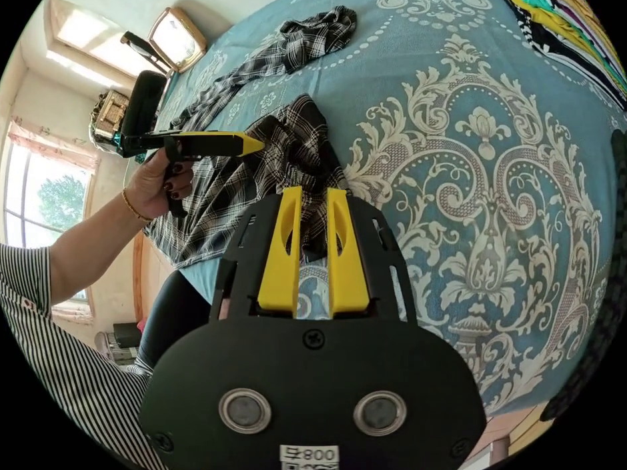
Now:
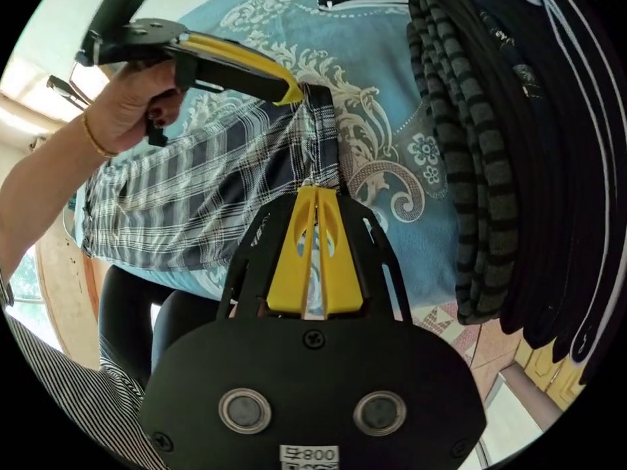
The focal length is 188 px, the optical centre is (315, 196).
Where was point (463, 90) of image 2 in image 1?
out of view
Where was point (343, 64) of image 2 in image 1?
[583, 163]
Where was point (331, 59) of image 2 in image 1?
[573, 148]
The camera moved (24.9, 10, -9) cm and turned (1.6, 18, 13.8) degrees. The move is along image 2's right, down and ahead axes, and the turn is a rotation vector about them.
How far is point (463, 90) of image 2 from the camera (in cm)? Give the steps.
Same point in image 1: out of view, so can't triangulate
Estimated depth ≈ 14.6 cm
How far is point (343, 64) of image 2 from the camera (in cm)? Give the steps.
Same point in image 1: (583, 163)
Lens distortion: too large to triangulate
Estimated depth ≈ 26.8 cm
